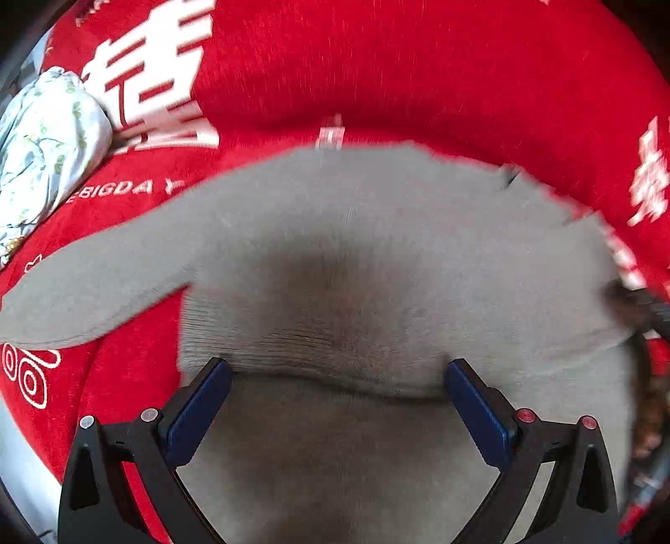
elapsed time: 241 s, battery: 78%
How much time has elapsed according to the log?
The elapsed time is 241 s.

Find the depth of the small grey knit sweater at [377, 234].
It's 17.1cm away.

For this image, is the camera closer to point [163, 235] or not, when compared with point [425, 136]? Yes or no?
yes

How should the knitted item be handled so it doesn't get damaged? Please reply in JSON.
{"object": "grey knit garment", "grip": "gentle pinch on a fold of fabric", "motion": "lift slowly without yanking", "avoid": "stretching or snagging the knit"}

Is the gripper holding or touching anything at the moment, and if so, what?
Possibly touching the grey knit garment

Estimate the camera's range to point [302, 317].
It's about 13.4cm away.

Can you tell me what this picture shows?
A robot gripper with two dark jaws is positioned over a grey knit garment lying on red fabric with white printed characters, with a crumpled patterned cloth off to the left.

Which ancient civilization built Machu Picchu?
The Inca

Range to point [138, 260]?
Point [138, 260] sits about 16.0cm away.

